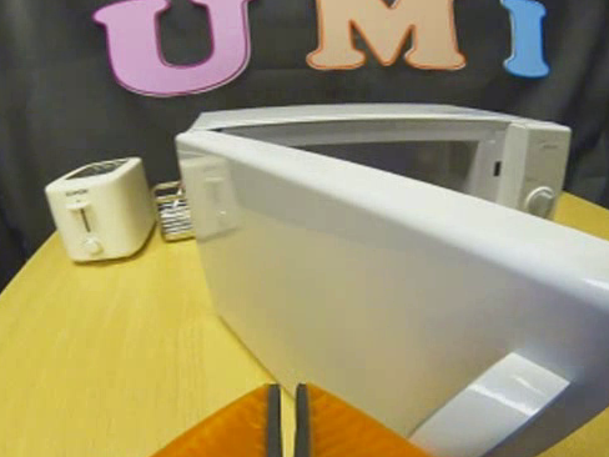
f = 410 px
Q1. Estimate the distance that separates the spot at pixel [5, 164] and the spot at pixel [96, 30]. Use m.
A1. It comes to 0.361 m.

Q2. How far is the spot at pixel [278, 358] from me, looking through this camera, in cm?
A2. The spot at pixel [278, 358] sits about 27.9 cm away.

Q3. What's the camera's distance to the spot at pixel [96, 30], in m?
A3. 0.602 m from the camera.

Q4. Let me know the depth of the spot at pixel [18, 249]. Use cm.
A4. Around 73.4 cm.

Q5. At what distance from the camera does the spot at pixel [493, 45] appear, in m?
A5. Its depth is about 0.770 m.

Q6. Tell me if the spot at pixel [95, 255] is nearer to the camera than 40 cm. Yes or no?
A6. no

